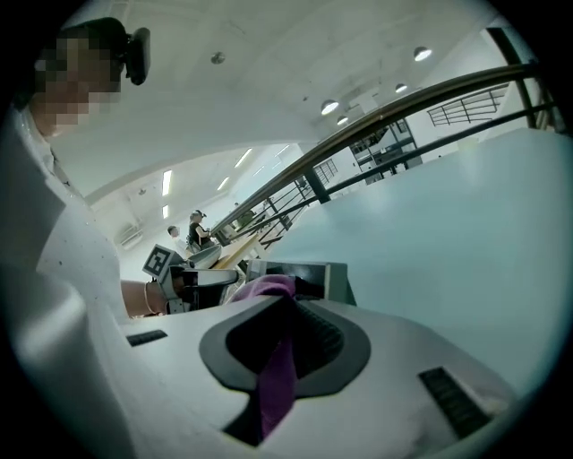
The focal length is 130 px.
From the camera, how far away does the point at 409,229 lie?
192mm

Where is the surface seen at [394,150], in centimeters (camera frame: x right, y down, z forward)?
(461.0, -328.4, 447.0)

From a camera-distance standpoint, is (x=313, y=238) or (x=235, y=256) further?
(x=235, y=256)

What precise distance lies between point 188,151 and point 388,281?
2435 mm

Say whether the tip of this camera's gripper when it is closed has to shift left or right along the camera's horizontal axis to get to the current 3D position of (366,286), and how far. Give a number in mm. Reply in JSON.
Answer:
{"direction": "right", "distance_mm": 116}

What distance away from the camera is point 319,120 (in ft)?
14.49

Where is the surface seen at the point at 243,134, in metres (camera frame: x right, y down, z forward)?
(-0.877, -1.828, 2.338)

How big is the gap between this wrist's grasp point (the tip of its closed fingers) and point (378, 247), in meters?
0.20

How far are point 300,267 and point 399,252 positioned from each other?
16.6 cm

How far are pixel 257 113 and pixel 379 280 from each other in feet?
12.24

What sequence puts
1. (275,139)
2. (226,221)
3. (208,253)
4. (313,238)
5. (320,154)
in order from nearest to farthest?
(313,238), (320,154), (208,253), (226,221), (275,139)

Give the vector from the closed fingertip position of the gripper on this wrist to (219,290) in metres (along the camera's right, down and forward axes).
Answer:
(-0.127, 0.075, 0.133)

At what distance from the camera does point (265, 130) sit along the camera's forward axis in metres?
2.81

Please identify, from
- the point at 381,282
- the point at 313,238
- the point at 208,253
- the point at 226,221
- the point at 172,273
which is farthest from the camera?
the point at 226,221

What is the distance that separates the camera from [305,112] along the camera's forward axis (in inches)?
144.12

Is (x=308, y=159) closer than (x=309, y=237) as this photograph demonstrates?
No

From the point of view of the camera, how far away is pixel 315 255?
0.32 m

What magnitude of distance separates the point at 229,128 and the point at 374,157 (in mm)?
5802

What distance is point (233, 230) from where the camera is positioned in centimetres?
184.2

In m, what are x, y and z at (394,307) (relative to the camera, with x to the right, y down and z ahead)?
(0.118, 0.089, 0.113)

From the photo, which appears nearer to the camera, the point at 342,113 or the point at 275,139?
the point at 275,139

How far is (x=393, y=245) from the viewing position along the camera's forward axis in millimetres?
192

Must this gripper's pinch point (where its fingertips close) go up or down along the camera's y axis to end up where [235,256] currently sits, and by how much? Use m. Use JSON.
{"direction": "down", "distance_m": 0.152}

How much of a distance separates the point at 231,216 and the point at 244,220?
1163 millimetres

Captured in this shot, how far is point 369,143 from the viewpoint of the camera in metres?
5.09

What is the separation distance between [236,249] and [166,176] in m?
3.30

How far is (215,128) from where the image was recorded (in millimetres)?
1893
